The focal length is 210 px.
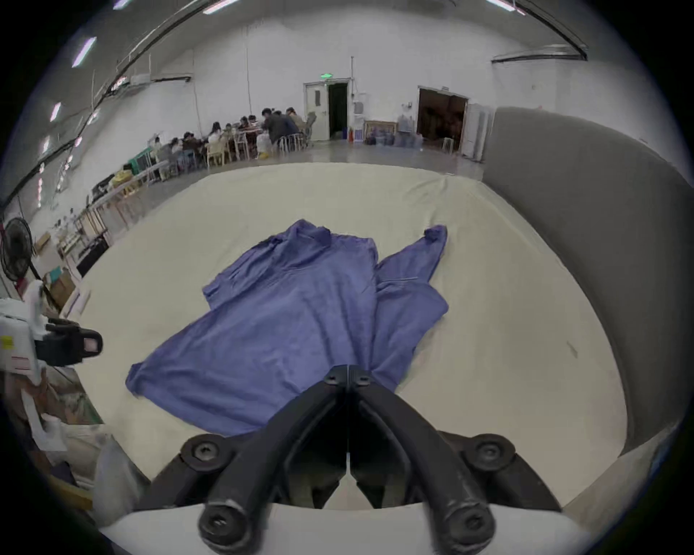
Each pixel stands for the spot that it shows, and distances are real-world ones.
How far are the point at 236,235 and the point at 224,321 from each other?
300mm

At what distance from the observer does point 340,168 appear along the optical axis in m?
1.018

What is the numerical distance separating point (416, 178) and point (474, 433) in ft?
3.334

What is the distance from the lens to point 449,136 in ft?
17.832

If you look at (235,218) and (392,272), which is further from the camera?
(235,218)

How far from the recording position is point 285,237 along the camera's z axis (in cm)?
46.1

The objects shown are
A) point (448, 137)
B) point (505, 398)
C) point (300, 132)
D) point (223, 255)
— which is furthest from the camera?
point (448, 137)

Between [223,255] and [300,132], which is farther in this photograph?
[300,132]

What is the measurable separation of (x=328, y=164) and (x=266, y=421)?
1.210 metres

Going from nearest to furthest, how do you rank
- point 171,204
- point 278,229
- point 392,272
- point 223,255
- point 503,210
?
point 392,272 < point 223,255 < point 278,229 < point 503,210 < point 171,204

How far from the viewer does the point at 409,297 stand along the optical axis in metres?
0.345

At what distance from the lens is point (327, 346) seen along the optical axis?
0.922 feet

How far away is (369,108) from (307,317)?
701.5 cm

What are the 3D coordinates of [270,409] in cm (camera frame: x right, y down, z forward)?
(-9.9, 17.0, 21.9)

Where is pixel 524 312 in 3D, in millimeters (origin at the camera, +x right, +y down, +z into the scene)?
(361, 70, 311)

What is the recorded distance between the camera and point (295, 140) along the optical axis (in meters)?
4.342

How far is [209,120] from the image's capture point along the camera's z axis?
5042 mm

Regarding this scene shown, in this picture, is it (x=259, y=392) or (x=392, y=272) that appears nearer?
(x=259, y=392)

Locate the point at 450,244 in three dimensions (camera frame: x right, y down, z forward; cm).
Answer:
(26.6, -8.4, 47.8)

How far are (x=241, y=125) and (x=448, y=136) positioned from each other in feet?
21.788

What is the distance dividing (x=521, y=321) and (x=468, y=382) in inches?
7.36

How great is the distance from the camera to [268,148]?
3.835 m

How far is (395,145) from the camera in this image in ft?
16.610
